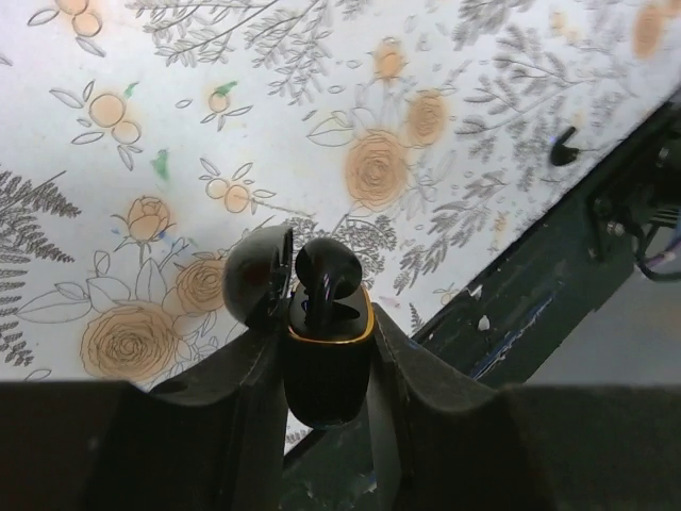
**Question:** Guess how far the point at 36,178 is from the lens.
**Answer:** about 6.0 inches

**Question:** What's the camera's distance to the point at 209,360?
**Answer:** about 3.6 inches

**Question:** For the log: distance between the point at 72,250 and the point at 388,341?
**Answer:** about 5.2 inches

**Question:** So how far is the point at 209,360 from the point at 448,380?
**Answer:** about 2.0 inches

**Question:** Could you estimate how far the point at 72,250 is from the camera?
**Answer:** about 6.4 inches

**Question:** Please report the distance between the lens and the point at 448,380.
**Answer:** about 3.1 inches

